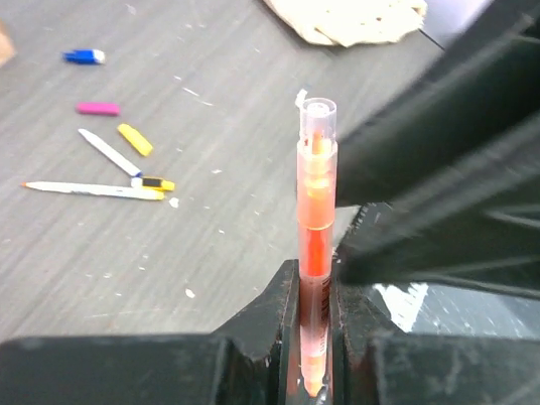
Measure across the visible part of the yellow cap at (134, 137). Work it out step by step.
True size ~ 4.8 cm
Edges: (120, 123), (150, 153)
Size in pixels = sqrt((150 - 120)**2 + (153 - 123)**2) = 42 px
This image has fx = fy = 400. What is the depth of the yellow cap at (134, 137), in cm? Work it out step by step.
Depth = focal length * true size / size in pixels = 400 * 4.8 / 42 = 45.7 cm
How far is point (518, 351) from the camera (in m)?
0.03
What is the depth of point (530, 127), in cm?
8.7
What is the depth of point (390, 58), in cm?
65.2
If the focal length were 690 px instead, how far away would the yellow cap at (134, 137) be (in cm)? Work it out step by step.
Depth = focal length * true size / size in pixels = 690 * 4.8 / 42 = 78.9 cm
